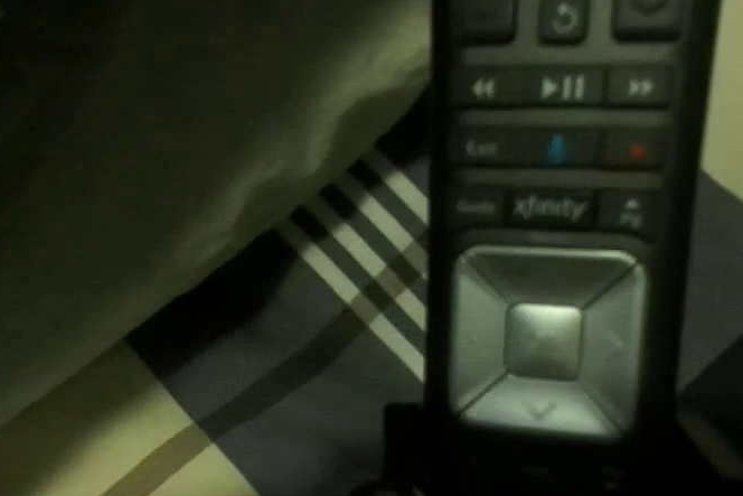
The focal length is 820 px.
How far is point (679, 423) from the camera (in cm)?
15.2
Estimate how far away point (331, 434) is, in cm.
23.4
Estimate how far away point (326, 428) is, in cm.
23.5
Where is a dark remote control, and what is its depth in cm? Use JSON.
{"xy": [573, 16], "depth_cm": 13.5}
